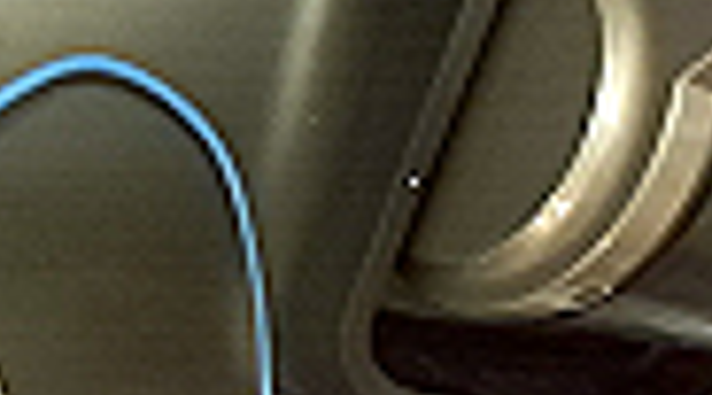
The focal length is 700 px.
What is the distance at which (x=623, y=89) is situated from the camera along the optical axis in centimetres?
18.1

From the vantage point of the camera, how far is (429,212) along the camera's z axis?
221 mm

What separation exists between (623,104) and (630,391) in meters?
0.19

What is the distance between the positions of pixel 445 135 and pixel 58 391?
0.469 ft

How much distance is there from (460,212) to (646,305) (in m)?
0.06

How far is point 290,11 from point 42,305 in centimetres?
11.7

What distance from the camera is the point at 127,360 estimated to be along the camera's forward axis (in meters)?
0.21

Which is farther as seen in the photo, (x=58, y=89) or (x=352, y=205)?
(x=352, y=205)

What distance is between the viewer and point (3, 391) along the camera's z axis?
0.19 meters

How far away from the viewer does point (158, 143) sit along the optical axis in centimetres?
20.1

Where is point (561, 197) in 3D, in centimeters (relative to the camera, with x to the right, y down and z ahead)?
(5.0, 0.0, 18.6)

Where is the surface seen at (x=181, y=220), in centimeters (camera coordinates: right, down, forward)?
(-5.4, 0.7, 21.1)

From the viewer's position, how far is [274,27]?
21.5 cm

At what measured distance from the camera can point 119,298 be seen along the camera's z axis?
8.06 inches

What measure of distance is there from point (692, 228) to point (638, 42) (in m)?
0.05

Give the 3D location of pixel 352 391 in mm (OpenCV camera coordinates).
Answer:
(-2, 66, 239)

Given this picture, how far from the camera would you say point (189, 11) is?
0.20m

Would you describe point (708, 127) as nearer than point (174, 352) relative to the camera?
Yes

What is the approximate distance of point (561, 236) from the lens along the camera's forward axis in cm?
18.7
